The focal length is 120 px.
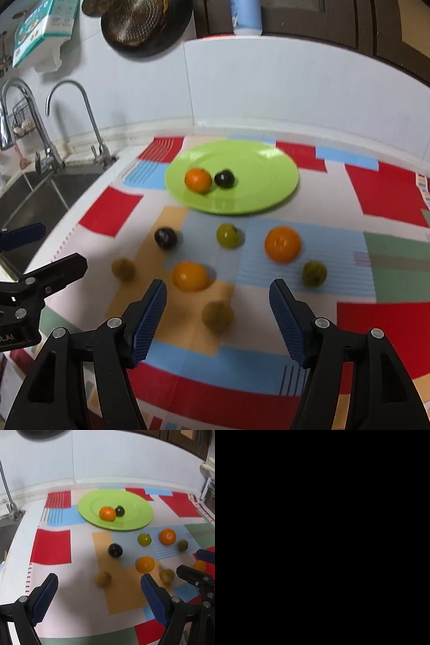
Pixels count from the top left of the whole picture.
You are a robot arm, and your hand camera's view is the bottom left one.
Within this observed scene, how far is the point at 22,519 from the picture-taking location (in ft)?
1.030

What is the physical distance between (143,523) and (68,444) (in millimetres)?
342

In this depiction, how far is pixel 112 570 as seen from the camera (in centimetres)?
21.3

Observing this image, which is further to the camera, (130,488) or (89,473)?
(130,488)

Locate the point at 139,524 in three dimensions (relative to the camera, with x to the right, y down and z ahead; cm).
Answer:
(7.8, -3.3, 28.7)

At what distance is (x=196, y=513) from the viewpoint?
413mm

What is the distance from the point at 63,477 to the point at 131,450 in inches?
10.44

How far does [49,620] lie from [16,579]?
0.105 metres

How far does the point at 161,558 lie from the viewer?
239mm

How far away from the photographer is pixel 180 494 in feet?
1.608

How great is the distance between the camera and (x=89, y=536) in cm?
26.7

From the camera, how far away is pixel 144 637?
12.9 cm

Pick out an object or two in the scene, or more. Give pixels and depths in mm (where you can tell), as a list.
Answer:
- lime-green plate (140, 525): 283 mm
- curved tap (3, 478)
- dark plum (119, 510): 305 mm

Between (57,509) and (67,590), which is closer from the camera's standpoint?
(67,590)

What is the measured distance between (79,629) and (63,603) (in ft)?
0.160

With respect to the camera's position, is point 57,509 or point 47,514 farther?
point 57,509

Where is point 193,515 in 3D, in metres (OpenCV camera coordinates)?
(0.354, -0.092, 0.395)

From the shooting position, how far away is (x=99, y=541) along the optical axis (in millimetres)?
260
